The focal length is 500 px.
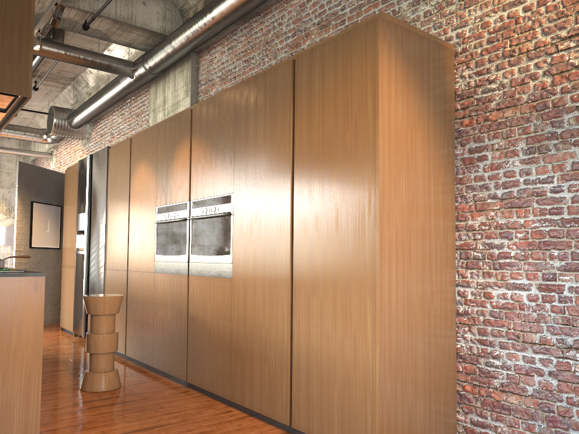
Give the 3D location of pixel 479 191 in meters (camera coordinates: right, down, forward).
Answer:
(1.41, -0.31, 3.71)

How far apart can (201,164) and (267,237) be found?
1.44 metres

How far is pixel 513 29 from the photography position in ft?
11.6

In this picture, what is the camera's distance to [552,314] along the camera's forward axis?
3266 millimetres

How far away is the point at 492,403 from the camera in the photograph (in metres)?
3.55

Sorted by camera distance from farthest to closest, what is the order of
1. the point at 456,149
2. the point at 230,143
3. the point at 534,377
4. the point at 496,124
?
the point at 230,143 → the point at 456,149 → the point at 496,124 → the point at 534,377

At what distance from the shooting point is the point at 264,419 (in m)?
4.24

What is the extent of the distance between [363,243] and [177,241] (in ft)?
9.21

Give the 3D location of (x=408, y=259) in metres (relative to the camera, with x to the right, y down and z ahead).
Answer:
(0.82, 0.18, 3.43)

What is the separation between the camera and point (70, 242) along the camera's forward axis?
891 cm

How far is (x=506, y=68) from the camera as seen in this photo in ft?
11.7

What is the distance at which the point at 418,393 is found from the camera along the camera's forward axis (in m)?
3.45

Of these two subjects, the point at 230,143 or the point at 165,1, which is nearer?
the point at 230,143

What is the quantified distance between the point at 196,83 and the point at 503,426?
5.92 meters

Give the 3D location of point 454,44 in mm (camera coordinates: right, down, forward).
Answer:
(1288, -1476, 3916)

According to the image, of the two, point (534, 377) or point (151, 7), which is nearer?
point (534, 377)

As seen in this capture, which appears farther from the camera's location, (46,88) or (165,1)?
(46,88)

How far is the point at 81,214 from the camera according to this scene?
27.2 ft

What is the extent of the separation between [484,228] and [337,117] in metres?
1.34

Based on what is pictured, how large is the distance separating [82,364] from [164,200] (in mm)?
2431

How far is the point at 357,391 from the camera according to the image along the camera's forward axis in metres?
3.35

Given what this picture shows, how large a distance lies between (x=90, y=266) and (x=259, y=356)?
474 centimetres

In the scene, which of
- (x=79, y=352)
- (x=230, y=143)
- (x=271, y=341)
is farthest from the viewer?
(x=79, y=352)
